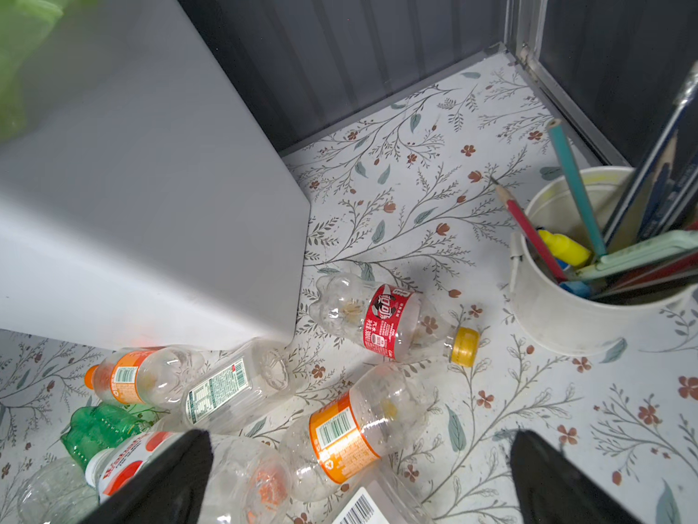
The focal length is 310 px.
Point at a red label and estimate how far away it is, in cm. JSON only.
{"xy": [391, 298], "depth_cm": 27.8}
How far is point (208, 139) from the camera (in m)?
0.26
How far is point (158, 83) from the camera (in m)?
0.21
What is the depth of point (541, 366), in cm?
26.9
